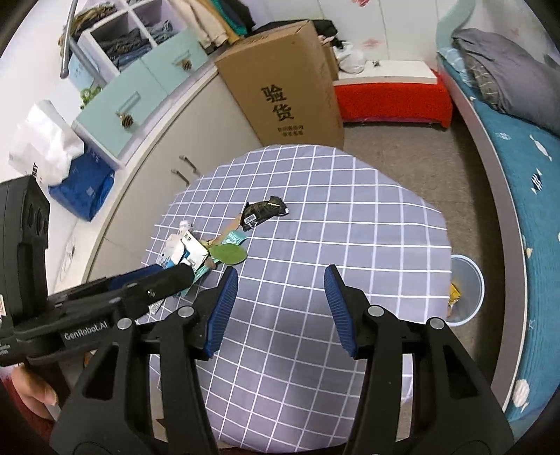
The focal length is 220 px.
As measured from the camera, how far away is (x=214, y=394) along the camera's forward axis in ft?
0.754

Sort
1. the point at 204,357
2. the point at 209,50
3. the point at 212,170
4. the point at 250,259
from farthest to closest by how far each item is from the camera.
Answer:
the point at 209,50, the point at 212,170, the point at 250,259, the point at 204,357

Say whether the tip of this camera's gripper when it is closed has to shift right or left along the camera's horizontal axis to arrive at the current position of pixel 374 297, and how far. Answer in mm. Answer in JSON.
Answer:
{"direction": "right", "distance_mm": 114}

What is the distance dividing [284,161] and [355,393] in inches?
15.74

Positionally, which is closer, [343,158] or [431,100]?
[343,158]

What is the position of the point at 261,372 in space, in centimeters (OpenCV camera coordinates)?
(-2.6, 20.9, 23.3)

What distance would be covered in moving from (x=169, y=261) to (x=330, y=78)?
1.151 metres

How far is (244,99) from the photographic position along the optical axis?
980mm

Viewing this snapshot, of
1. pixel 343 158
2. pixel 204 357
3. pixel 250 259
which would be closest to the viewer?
pixel 204 357

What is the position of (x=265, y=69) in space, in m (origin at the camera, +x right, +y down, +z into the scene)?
(-0.068, -0.644, 0.791)

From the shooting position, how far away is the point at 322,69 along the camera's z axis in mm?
861

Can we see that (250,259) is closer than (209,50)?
Yes

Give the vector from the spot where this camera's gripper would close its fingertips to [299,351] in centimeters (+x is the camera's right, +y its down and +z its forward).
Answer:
(2.3, 13.4, 10.5)

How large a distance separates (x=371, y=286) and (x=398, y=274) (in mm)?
38

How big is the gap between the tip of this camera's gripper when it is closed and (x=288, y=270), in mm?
174

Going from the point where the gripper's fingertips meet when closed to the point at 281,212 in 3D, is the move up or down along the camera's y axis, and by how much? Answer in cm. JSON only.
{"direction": "up", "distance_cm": 4.2}

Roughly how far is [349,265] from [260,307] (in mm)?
136

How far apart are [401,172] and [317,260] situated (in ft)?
3.466

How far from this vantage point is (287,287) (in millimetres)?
286

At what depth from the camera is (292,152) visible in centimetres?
41.8

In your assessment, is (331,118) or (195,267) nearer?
(195,267)

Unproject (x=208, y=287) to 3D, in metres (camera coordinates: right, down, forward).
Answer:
(-0.121, 0.118, 0.333)

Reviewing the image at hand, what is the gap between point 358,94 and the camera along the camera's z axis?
3.614 ft

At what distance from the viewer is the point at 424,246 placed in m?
0.238

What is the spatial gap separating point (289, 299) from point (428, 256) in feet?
0.639

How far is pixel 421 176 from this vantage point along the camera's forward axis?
1016 millimetres

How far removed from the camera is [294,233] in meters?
0.326
